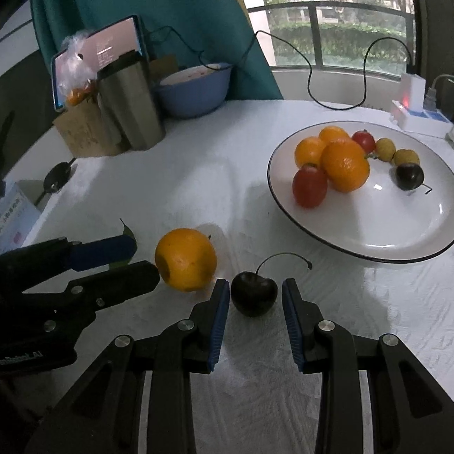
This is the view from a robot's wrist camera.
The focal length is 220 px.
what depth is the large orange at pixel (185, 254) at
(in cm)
approximately 12 centimeters
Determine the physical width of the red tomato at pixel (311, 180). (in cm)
approximately 3 centimeters
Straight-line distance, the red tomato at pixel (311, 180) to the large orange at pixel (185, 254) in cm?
approximately 10 centimeters
